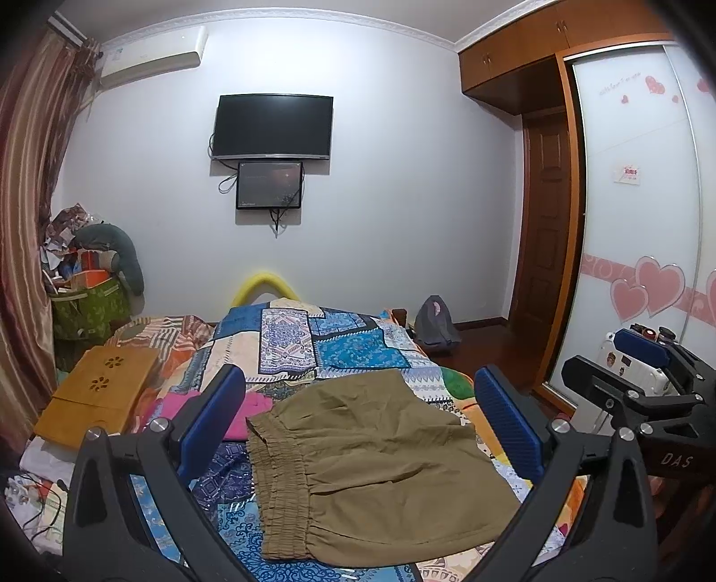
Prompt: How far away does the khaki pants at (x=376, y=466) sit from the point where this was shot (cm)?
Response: approximately 33 centimetres

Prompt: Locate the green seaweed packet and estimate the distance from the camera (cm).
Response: no green seaweed packet in view

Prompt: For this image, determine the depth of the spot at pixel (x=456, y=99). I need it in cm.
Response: approximately 172 centimetres

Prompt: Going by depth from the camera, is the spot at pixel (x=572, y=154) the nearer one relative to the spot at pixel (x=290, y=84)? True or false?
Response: true

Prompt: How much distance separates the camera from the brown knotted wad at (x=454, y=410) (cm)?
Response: not found

